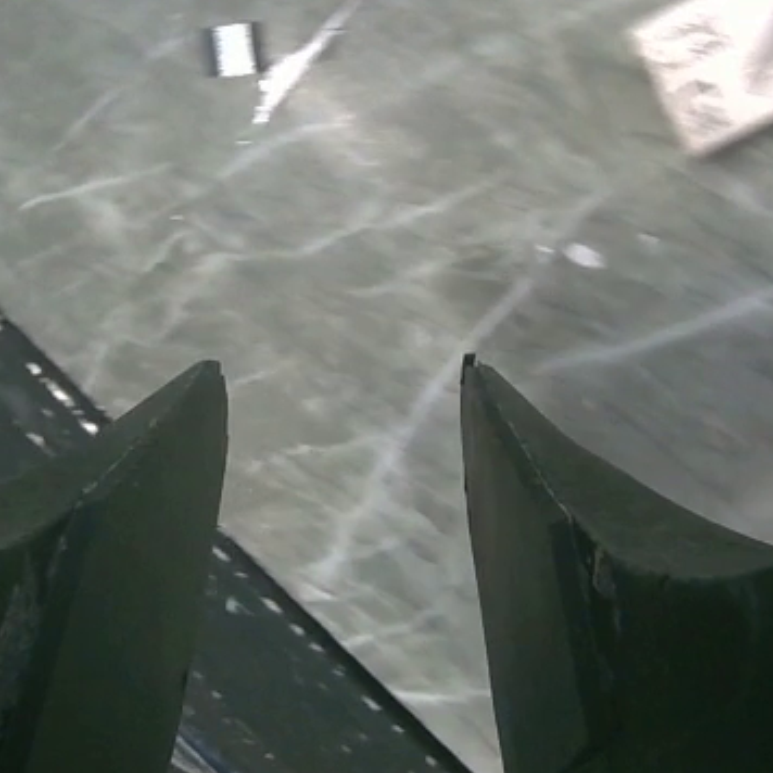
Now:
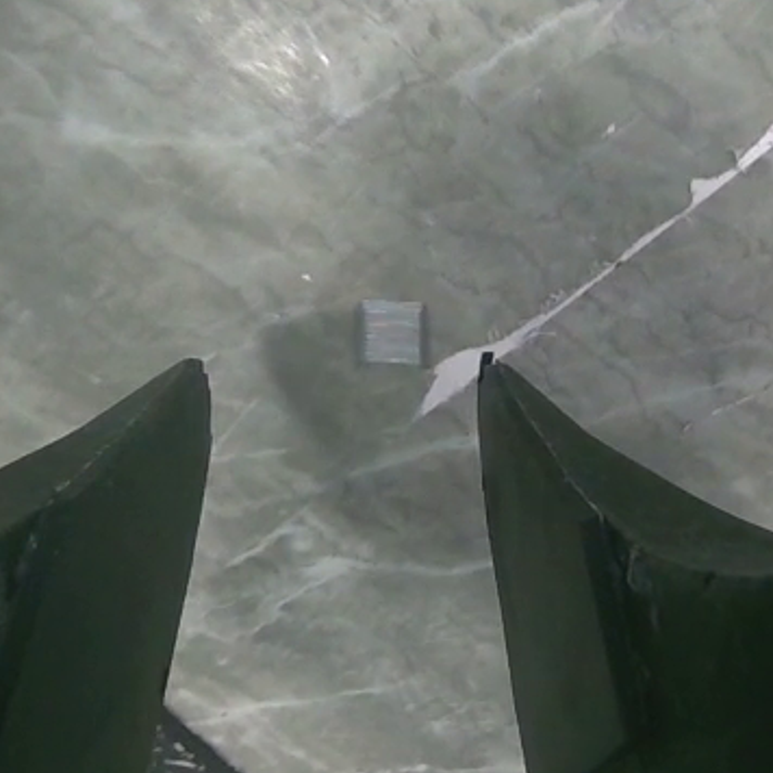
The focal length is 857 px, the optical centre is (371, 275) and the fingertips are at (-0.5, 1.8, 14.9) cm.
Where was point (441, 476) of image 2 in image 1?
[283, 167]
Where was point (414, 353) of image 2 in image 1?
[250, 63]
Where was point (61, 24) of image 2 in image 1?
out of view
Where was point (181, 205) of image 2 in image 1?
out of view
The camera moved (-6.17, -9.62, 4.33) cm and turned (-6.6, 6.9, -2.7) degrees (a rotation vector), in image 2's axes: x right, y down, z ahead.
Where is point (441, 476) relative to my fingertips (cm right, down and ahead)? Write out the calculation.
Same point in image 1: (283, 167)
Lens distortion: small
Corrected for the turn = (283, 167) rotated by (6.6, -6.9, 2.7) degrees = (181, 55)
Disparity in y = 55 - 476 = -421 px
Pixels from centre = 55 - 275 = -220 px
Depth = (focal length × move down - pixels from centre × move ahead) / disparity = (857 × (-9.62) - (-220) × 4.33) / (-421) = (-8244.34 - (-952.6)) / (-421) = -7291.74 / (-421) = 17.3 cm
Right of the camera = (x - centre x) × depth / focal length = (441 - 371) × 17.3 / 857 = 1.4 cm
Down from the camera = (y - centre y) × depth / focal length = (476 - 275) × 17.3 / 857 = 4.1 cm
From the fingertips = (right, down, depth) - fingertips = (1.4, 4.1, 17.3) - (-0.5, 1.8, 14.9) = (1.9, 2.3, 2.4) cm
Is that point where the fingertips would close? no
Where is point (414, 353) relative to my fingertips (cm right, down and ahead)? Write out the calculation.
Same point in image 1: (250, 63)
Lens distortion: small
Corrected for the turn = (250, 63) rotated by (6.6, -6.9, 2.7) degrees = (149, -61)
Disparity in y = -61 - 353 = -414 px
Pixels from centre = -61 - 275 = -336 px
Depth = (focal length × move down - pixels from centre × move ahead) / disparity = (857 × (-9.62) - (-336) × 4.33) / (-414) = (-8244.34 - (-1454.88)) / (-414) = -6789.46 / (-414) = 16.4 cm
Right of the camera = (x - centre x) × depth / focal length = (414 - 371) × 16.4 / 857 = 0.8 cm
Down from the camera = (y - centre y) × depth / focal length = (353 - 275) × 16.4 / 857 = 1.5 cm
From the fingertips = (right, down, depth) - fingertips = (0.8, 1.5, 16.4) - (-0.5, 1.8, 14.9) = (1.3, -0.3, 1.5) cm
Is that point where the fingertips would close? maybe
